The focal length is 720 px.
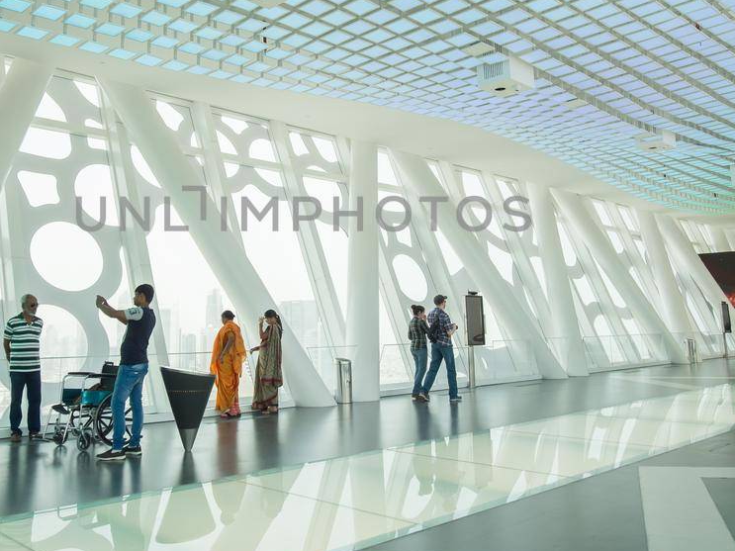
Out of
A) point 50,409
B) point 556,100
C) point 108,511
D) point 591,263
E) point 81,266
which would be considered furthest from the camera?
point 591,263

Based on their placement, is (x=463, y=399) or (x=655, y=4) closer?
(x=655, y=4)

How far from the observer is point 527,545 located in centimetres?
434

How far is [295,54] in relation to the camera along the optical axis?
10.5 meters

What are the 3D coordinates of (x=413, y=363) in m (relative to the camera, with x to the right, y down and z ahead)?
(0.93, 1.84, 16.10)

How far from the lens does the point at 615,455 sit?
7.44 meters

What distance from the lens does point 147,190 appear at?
12.3 metres

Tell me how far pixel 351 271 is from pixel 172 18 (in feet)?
23.1

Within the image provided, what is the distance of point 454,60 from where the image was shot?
11237 millimetres

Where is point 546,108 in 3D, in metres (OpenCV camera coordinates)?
(3.42, -3.30, 14.14)

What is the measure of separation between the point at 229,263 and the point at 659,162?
1273 cm

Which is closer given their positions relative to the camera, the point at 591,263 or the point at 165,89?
the point at 165,89

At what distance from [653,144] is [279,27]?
31.8 feet

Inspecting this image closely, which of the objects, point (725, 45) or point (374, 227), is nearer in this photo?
point (725, 45)

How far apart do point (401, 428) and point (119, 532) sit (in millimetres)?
5469

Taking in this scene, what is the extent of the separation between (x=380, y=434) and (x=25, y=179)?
6.81 metres

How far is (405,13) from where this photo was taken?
9.40m

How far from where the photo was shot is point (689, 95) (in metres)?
13.8

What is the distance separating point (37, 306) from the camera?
8.83 metres

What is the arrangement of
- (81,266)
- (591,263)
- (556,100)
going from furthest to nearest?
(591,263) > (556,100) > (81,266)

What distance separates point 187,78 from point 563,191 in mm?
15559

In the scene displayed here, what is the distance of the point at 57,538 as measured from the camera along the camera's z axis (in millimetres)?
4371

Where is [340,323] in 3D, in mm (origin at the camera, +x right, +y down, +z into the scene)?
(-604, 925, 14762)
